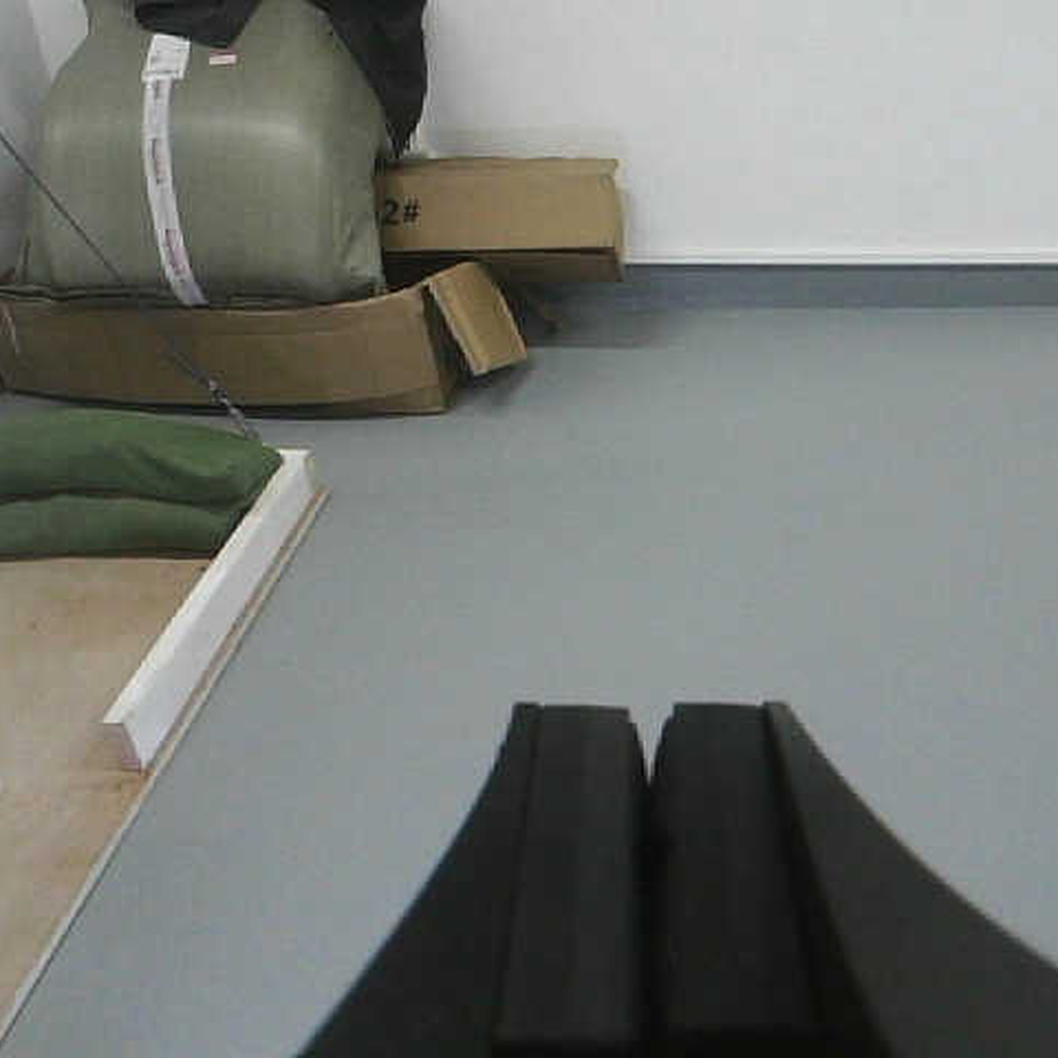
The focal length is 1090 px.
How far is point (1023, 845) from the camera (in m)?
1.23
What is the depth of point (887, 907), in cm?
9.7
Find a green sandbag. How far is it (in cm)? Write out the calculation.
Location: (73, 450)
Endpoints: (112, 489), (115, 410)
Apparent size = sqrt((115 - 112)^2 + (489 - 410)^2) = 79 px
Physical size: about 12.7 cm
Depth = focal length * physical size / apparent size = 1090 * 12.7 / 79 = 175.2 cm
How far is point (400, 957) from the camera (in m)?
0.09
